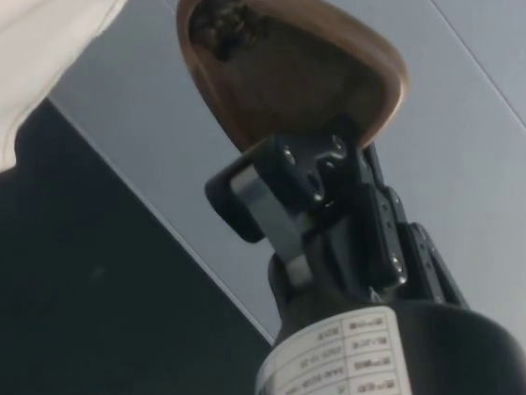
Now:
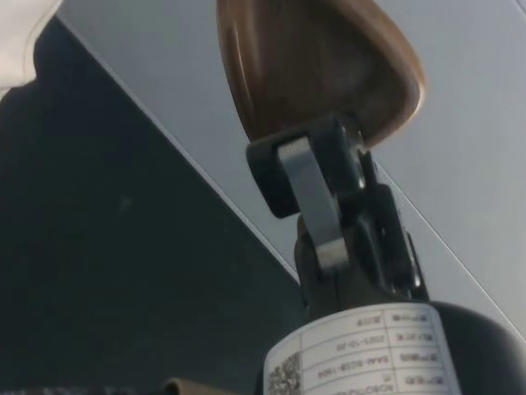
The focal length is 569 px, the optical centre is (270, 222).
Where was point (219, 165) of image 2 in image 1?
[198, 232]
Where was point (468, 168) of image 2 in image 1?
[448, 239]
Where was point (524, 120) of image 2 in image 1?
[502, 194]
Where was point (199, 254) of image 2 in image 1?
[176, 323]
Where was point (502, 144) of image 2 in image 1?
[481, 216]
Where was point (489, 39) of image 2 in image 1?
[467, 116]
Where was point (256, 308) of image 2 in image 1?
[235, 378]
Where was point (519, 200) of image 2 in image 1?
[499, 270]
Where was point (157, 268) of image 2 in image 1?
[132, 340]
